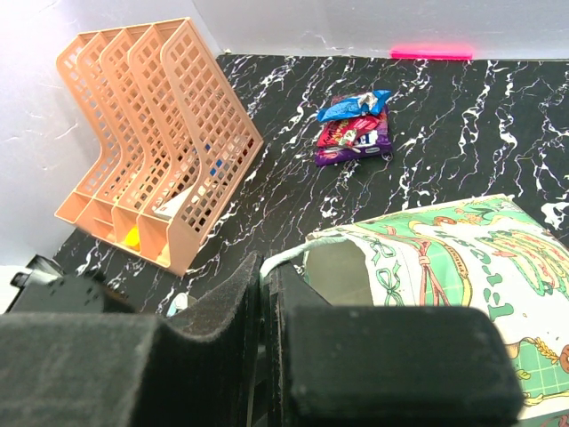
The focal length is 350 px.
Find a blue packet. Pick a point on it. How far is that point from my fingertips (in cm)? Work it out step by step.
Where the fingertips would meet: pixel (266, 256), depth ~ 14.9 cm
Blue packet: pixel (370, 102), depth ~ 56.1 cm
Forward = object depth - fingertip depth = 56.1 - 14.9 = 41.2 cm
Right of the fingertips ~ 14.5 cm
Down from the fingertips ~ -20.0 cm
Distance = sqrt(forward**2 + right**2 + down**2) = sqrt(41.2**2 + 14.5**2 + (-20.0)**2) = 48.0 cm
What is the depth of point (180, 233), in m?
0.59
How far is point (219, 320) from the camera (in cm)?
7.3
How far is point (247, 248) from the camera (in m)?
0.59
